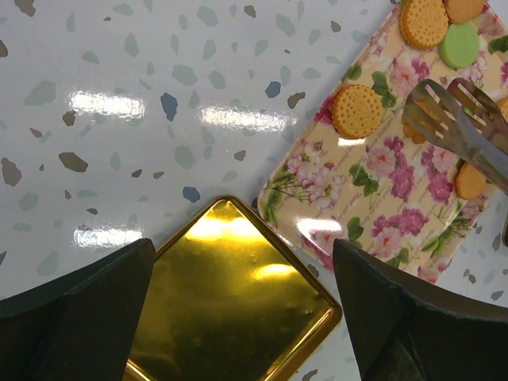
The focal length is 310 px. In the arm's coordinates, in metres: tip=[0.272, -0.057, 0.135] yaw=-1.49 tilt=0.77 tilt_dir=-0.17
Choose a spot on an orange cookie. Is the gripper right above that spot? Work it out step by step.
Orange cookie: at (357, 109)
Going straight down, the gripper lands at: (214, 207)
Gap right in the image ≈ 0.125 m
Gap up in the image ≈ 0.085 m
Image right, in the arm's axes = (cos(yaw), sin(yaw)) = (cos(-1.49), sin(-1.49)) = (0.081, -0.997)
Image up, in the arm's axes = (-sin(yaw), cos(yaw)) = (0.997, 0.081)
Move = gap right × image right + gap up × image up = 0.125 × (0.081, -0.997) + 0.085 × (0.997, 0.081) = (0.095, -0.118) m
New position = tip + move = (0.272, -0.057) + (0.095, -0.118) = (0.367, -0.175) m
Length of the move = √(0.095² + (-0.118)²) = 0.151 m
Lined up (within 0.02 m)? 0.151 ≥ 0.02, so no
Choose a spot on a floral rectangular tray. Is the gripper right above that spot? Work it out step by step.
Floral rectangular tray: at (401, 210)
Going straight down, the gripper lands at: (214, 207)
Gap right in the image ≈ 0.187 m
Gap up in the image ≈ -0.010 m
Image right, in the arm's axes = (cos(yaw), sin(yaw)) = (cos(-1.49), sin(-1.49)) = (0.081, -0.997)
Image up, in the arm's axes = (-sin(yaw), cos(yaw)) = (0.997, 0.081)
Move = gap right × image right + gap up × image up = 0.187 × (0.081, -0.997) + (-0.010) × (0.997, 0.081) = (0.005, -0.187) m
New position = tip + move = (0.272, -0.057) + (0.005, -0.187) = (0.277, -0.244) m
Length of the move = √(0.005² + (-0.187)²) = 0.187 m
Lined up (within 0.02 m)? 0.187 ≥ 0.02, so no
